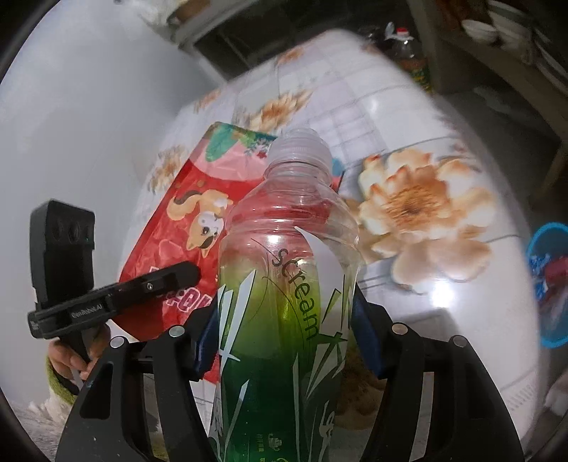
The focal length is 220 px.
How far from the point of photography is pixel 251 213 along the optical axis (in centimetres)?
9.1

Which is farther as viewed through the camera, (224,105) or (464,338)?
(224,105)

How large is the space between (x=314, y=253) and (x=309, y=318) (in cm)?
2.4

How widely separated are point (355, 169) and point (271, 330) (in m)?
0.148

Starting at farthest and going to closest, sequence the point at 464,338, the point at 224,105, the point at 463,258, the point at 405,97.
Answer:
the point at 224,105 > the point at 405,97 > the point at 463,258 > the point at 464,338

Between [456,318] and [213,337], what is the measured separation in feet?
0.426

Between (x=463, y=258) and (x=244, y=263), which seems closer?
(x=244, y=263)

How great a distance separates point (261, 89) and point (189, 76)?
684 mm

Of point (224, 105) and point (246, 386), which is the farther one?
point (224, 105)

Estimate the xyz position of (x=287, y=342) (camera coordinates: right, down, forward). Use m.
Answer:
(-0.001, 0.037, 0.070)

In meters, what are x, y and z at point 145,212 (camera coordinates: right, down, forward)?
(-0.301, -0.046, 0.380)

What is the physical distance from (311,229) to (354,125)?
16.3 cm

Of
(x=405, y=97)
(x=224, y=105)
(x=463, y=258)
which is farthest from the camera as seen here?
(x=224, y=105)

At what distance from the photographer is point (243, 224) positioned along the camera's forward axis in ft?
0.293

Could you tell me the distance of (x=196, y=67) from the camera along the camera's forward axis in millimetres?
756

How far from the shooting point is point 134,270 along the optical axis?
0.514 feet

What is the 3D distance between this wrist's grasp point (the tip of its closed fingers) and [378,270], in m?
0.058

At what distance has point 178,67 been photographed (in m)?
0.645

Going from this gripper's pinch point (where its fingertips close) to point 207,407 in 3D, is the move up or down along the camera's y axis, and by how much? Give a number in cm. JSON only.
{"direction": "down", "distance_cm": 12.7}

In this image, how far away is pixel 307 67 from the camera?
0.313 meters

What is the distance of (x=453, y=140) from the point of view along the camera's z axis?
13.8 centimetres

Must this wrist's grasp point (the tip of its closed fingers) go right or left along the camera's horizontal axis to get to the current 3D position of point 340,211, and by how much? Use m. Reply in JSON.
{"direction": "right", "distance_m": 0.022}

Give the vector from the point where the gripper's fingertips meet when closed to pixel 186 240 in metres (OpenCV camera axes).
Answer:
(-0.085, -0.032, 0.033)

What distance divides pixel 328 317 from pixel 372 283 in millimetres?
67

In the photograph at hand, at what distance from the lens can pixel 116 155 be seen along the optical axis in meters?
0.411

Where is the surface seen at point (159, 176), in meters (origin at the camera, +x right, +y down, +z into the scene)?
(-0.294, -0.131, 0.418)

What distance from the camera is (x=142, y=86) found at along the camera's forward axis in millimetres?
483
